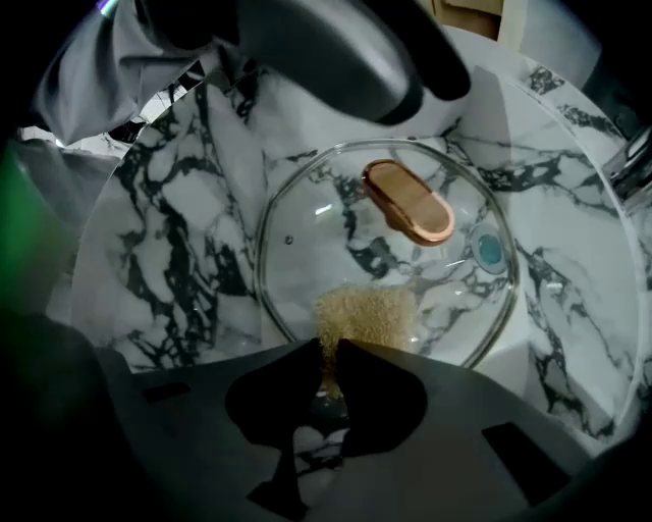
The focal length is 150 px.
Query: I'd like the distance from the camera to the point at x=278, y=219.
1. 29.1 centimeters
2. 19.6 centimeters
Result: 2. 19.6 centimeters
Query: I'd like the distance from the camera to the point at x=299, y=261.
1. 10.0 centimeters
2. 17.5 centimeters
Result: 2. 17.5 centimeters
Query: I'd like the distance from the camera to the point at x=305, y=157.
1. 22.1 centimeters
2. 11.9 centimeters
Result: 1. 22.1 centimeters
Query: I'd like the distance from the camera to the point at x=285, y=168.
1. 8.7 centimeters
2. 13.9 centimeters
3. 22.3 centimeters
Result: 3. 22.3 centimeters
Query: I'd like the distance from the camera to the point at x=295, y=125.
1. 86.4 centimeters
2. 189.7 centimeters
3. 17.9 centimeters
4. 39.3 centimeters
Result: 3. 17.9 centimeters
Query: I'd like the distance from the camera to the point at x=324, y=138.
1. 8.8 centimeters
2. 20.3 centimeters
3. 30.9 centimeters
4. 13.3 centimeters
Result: 2. 20.3 centimeters
